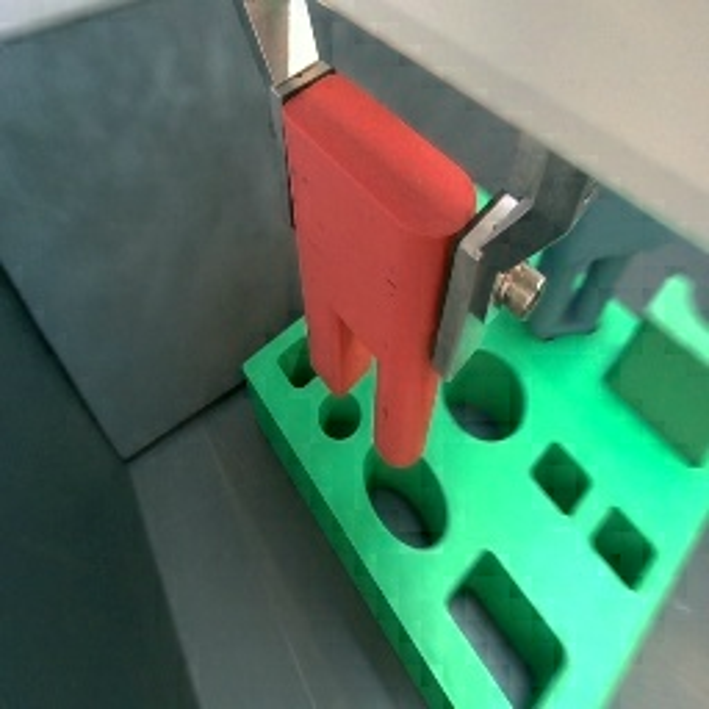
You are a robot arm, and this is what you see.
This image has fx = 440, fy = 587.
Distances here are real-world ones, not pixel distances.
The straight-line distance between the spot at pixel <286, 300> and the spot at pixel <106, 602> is 19 cm.
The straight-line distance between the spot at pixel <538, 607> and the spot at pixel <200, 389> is 24 cm.
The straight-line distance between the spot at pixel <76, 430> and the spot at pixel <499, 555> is 26 cm.
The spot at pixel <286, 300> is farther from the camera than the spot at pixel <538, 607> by 12 cm.
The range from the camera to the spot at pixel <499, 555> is 23 cm.
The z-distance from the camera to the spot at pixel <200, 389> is 32 cm.
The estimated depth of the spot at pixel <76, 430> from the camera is 27 cm.
